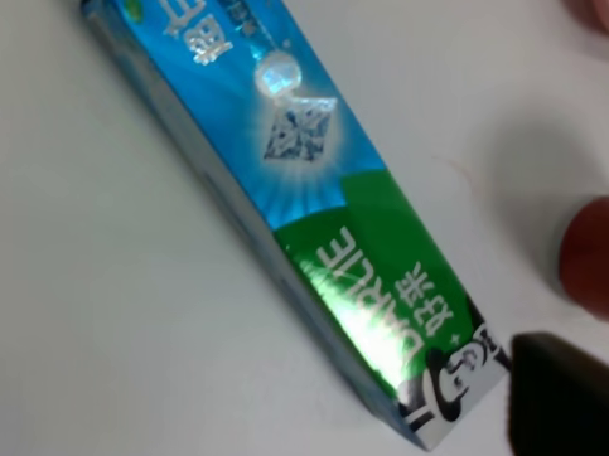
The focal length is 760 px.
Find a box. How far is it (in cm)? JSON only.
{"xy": [194, 22], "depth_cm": 27.7}
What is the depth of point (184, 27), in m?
0.276
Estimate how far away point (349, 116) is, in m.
0.303
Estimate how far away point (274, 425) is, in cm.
35.2
